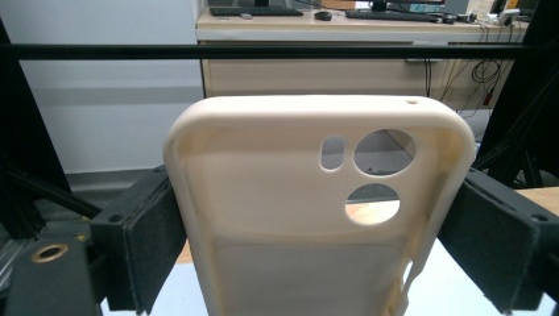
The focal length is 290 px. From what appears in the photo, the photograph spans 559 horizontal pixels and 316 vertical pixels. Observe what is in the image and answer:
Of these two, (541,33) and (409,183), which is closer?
(409,183)

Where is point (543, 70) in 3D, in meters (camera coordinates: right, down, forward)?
(1.019, -0.338, 1.099)

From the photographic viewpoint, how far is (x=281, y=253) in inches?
3.65

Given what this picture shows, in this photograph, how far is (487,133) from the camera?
4.389 feet

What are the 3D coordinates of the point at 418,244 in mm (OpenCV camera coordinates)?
(44, 28, 91)

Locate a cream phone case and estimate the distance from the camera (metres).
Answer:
[310, 217], 0.086 metres

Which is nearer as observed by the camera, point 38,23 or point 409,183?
point 409,183

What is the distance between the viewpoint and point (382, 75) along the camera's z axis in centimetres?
136.9

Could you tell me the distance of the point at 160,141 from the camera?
1359mm

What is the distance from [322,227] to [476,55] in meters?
1.212

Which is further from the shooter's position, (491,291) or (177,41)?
(177,41)

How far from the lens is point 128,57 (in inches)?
34.21

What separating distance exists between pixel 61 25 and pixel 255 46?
0.747 metres

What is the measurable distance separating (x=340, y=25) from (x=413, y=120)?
4.241ft

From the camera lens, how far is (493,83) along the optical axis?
1.474 m

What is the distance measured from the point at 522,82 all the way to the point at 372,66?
0.597m

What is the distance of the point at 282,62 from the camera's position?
127.6 centimetres

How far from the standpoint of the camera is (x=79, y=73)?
1152 millimetres
